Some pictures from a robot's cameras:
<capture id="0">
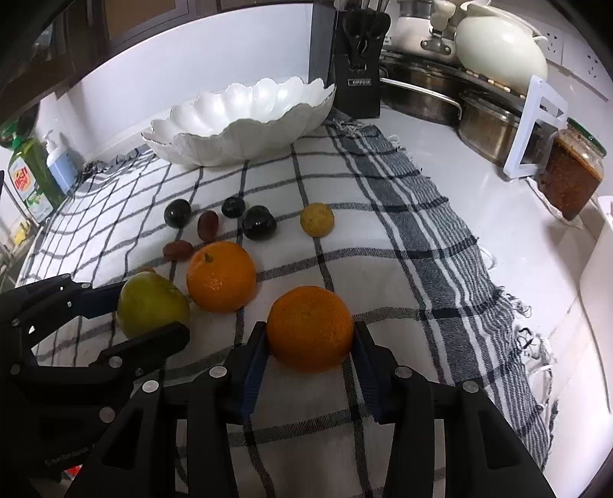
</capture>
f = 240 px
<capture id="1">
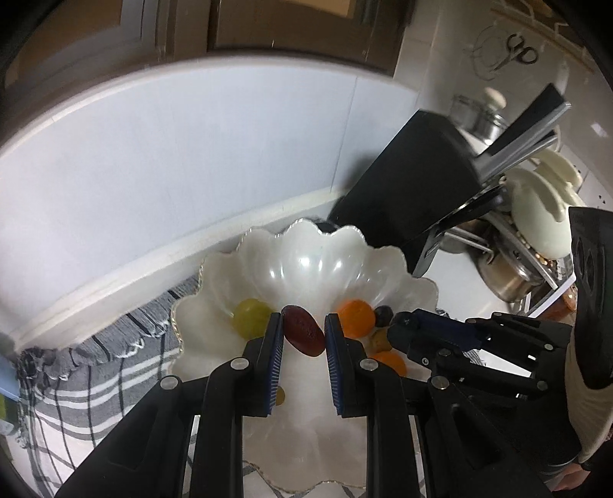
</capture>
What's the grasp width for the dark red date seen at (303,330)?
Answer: I'd put it at 1.8 cm.
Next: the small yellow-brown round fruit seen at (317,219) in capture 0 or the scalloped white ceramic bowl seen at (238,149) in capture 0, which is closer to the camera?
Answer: Should be the small yellow-brown round fruit.
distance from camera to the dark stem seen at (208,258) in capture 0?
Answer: Its depth is about 12.9 cm.
